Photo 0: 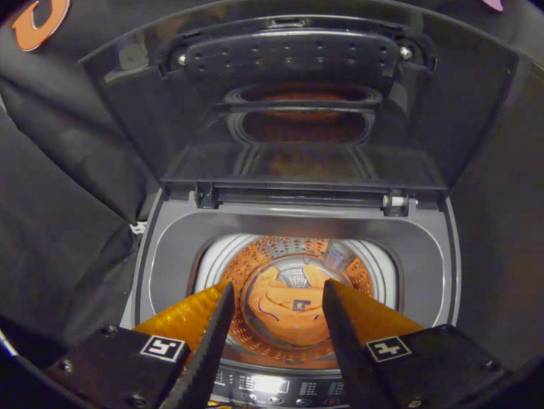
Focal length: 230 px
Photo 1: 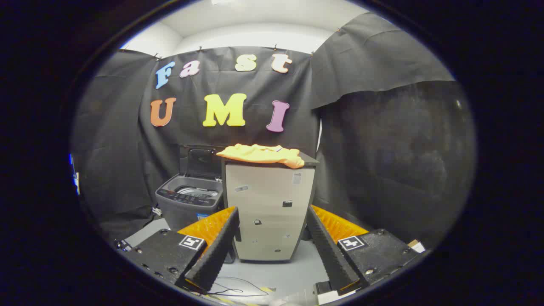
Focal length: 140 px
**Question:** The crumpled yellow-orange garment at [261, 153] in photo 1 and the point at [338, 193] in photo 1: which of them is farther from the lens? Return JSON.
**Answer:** {"value": "point at [338, 193] in photo 1"}

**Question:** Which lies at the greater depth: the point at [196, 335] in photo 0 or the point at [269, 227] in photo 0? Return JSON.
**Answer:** {"value": "point at [269, 227] in photo 0"}

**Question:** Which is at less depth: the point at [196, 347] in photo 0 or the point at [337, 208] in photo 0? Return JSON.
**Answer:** {"value": "point at [196, 347] in photo 0"}

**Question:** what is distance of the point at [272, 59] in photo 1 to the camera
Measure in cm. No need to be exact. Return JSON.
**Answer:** {"value_cm": 99}

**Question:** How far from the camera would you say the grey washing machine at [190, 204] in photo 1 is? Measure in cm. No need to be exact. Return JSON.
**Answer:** {"value_cm": 50}

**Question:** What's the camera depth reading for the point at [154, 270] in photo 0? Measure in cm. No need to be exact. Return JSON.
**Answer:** {"value_cm": 21}

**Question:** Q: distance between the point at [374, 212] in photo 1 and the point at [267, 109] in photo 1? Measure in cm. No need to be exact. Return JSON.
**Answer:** {"value_cm": 115}

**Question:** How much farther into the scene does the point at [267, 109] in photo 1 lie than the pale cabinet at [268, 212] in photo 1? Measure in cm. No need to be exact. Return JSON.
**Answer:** {"value_cm": 53}

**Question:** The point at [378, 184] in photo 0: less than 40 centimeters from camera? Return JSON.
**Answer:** {"value": true}

